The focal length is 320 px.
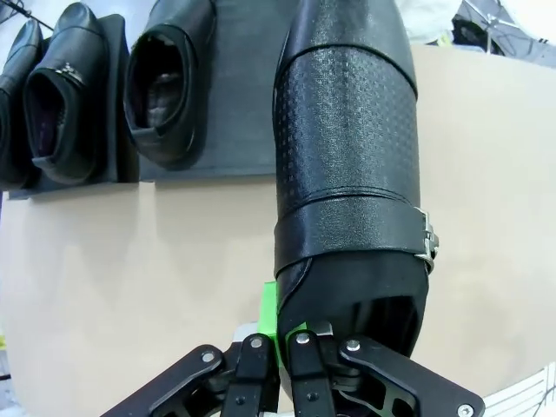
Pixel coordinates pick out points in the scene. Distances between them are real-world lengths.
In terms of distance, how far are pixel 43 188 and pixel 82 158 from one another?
0.384 feet

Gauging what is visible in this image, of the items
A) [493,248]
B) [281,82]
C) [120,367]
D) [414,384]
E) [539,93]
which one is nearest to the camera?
[414,384]

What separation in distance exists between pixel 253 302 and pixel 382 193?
307 mm

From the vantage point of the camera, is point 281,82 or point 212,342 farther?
point 212,342

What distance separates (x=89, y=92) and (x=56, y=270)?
0.884 ft

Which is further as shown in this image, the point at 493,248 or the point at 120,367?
the point at 493,248

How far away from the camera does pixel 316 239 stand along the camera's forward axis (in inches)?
4.31

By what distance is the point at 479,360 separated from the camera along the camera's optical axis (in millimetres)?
364

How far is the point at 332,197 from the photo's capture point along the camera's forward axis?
0.111 meters

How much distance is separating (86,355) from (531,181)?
0.759 metres

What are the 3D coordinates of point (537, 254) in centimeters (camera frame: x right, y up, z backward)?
(42.5, -6.6, -39.4)

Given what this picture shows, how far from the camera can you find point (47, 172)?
0.271 metres

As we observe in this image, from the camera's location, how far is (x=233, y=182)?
1.366ft

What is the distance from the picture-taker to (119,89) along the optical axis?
0.348 m

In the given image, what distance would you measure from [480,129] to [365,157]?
455 millimetres

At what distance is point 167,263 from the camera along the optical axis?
395 millimetres

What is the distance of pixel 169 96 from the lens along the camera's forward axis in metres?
0.305

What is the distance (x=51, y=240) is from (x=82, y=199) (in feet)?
0.277

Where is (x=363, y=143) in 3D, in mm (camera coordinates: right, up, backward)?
(32, 27, -115)

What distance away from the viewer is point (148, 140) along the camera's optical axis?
10.77 inches

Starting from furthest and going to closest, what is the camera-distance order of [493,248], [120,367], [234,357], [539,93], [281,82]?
[539,93] → [493,248] → [120,367] → [281,82] → [234,357]

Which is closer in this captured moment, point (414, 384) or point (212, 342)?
point (414, 384)

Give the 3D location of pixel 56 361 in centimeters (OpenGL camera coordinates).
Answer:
(-34.1, -22.7, -36.1)
